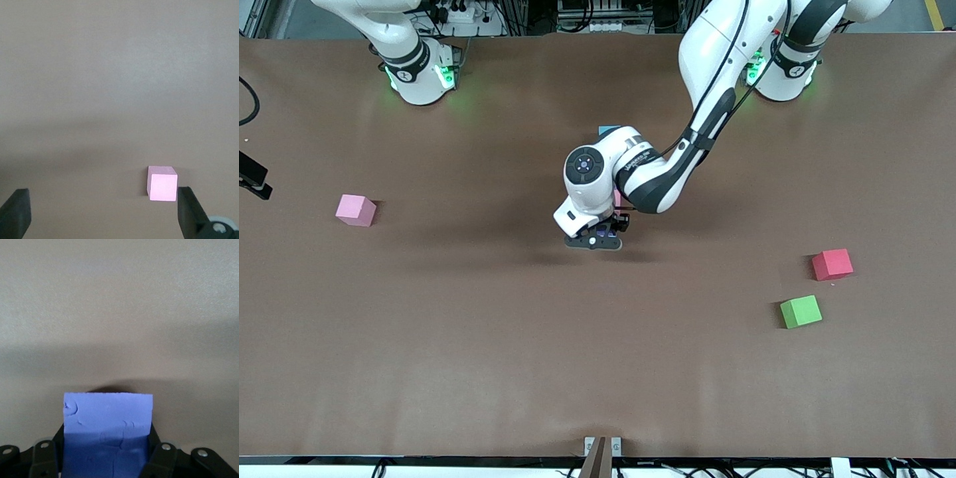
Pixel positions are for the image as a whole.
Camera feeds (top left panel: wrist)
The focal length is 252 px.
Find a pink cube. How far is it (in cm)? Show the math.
Pixel: (162, 183)
Endpoints: (162, 166), (162, 201)
Span in the image = 201 - 166 = 35 px
Actual span ~ 8.0 cm
Distance from the camera = focal length * actual span / span in the image = 252 * 8.0 / 35 = 57.6 cm
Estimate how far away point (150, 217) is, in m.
0.63
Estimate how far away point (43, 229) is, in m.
0.63
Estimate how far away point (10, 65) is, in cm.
60.6
